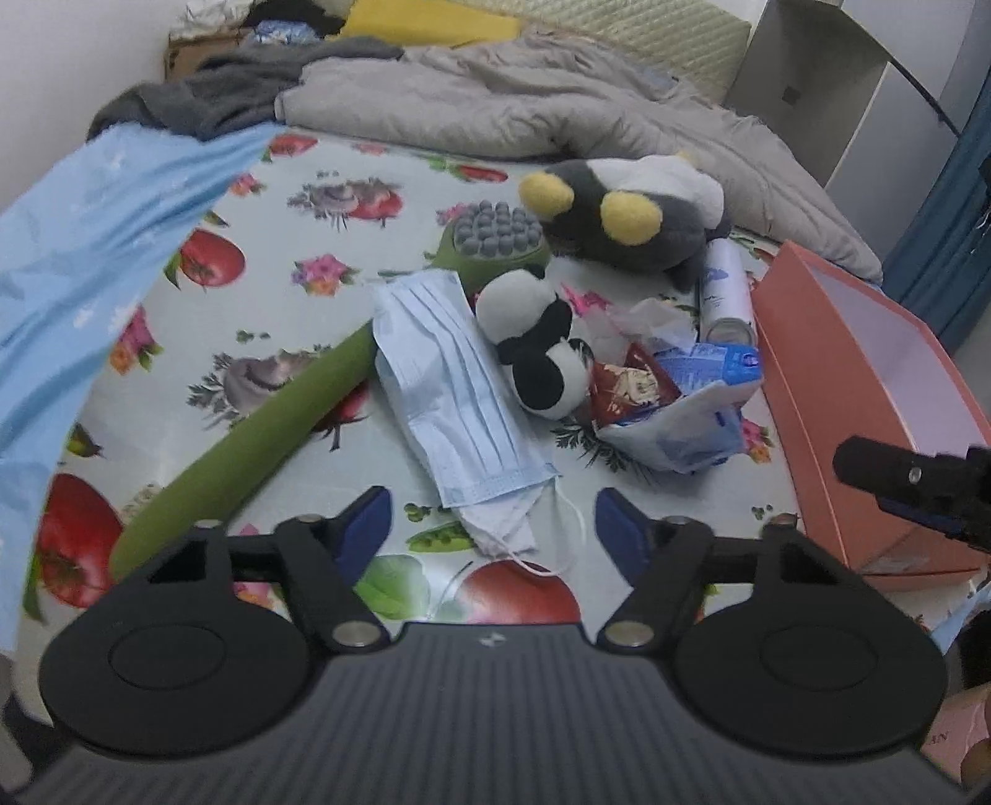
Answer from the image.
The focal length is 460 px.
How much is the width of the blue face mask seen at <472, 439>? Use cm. 7
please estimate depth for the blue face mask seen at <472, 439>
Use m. 0.28
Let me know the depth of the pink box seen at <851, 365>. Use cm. 30
